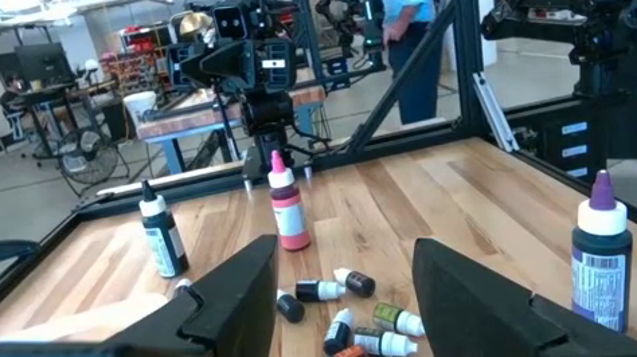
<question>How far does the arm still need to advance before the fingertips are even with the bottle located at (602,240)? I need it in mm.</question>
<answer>155 millimeters</answer>
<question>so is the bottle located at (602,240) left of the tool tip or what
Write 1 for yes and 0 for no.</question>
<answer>0</answer>
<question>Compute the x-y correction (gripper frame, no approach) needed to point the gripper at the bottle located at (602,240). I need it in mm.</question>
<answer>176 millimeters to the right, then 75 millimeters down</answer>
